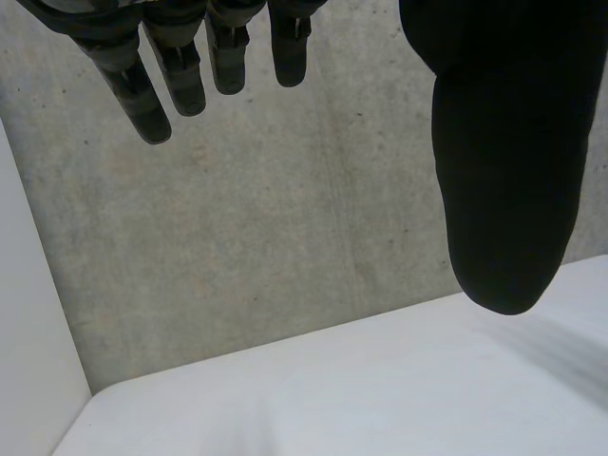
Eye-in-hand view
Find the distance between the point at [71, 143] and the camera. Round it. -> 68 cm
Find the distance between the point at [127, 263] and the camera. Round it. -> 72 cm
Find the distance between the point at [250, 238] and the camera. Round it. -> 75 cm
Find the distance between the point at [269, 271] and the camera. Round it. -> 77 cm
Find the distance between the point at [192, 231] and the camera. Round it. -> 73 cm
